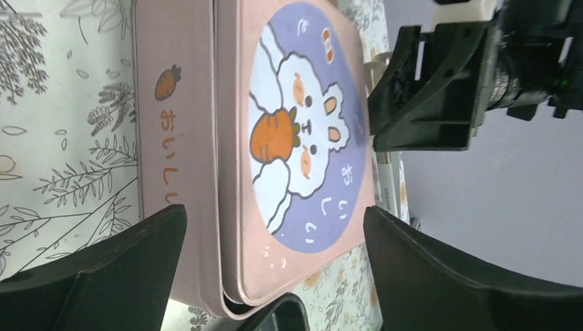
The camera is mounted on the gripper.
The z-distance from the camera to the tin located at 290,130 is 20.8 centimeters.
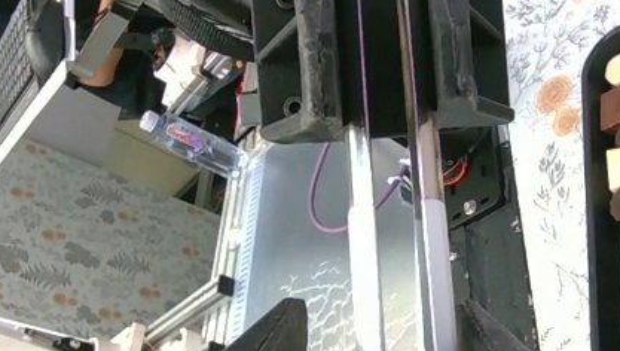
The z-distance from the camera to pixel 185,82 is 156.5 centimeters.
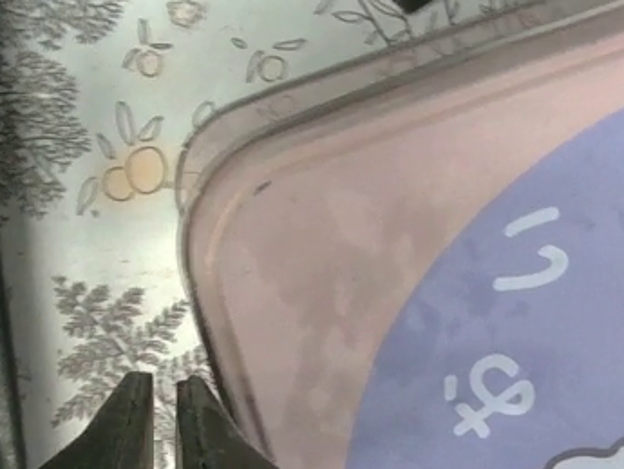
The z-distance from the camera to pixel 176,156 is 18.7 centimeters.
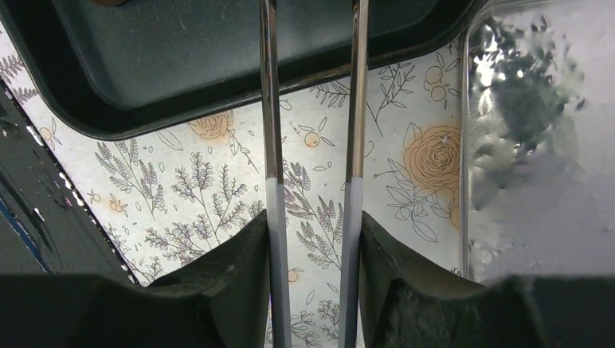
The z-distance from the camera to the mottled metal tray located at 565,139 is 18.6 centimeters.
